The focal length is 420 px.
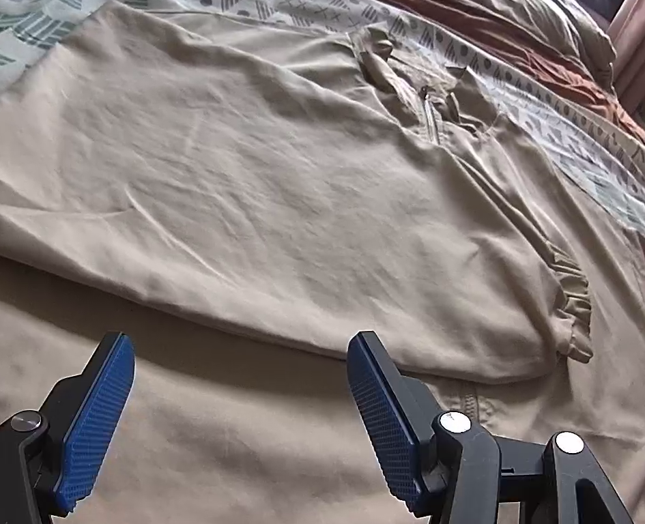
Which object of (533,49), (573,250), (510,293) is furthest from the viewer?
(533,49)

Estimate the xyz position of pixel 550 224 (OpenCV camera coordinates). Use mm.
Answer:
(226, -31, 368)

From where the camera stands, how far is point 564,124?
0.571m

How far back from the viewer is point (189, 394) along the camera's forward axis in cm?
16.4

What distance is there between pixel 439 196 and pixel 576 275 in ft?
0.425

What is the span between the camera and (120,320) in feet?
0.553

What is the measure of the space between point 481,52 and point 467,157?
30.8 cm

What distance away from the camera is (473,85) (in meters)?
0.439

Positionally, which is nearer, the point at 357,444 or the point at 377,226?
the point at 357,444

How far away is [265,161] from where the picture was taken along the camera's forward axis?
0.884ft

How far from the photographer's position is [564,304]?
270mm

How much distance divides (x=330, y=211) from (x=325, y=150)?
60 mm

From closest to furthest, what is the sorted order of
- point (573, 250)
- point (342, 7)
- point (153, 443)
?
point (153, 443) → point (573, 250) → point (342, 7)

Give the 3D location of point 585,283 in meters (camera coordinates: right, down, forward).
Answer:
(0.209, 0.020, 0.284)

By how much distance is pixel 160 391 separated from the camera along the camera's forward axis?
0.159 m

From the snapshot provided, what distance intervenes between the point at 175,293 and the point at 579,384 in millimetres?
290

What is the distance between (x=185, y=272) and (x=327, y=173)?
5.18 inches

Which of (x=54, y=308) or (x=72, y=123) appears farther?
(x=72, y=123)

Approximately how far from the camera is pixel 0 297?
0.146 metres

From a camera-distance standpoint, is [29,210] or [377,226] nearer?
[29,210]

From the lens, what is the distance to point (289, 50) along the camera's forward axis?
0.363 m

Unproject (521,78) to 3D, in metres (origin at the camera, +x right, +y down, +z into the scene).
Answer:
(0.337, -0.282, 0.581)

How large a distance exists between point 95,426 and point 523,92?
68.6cm
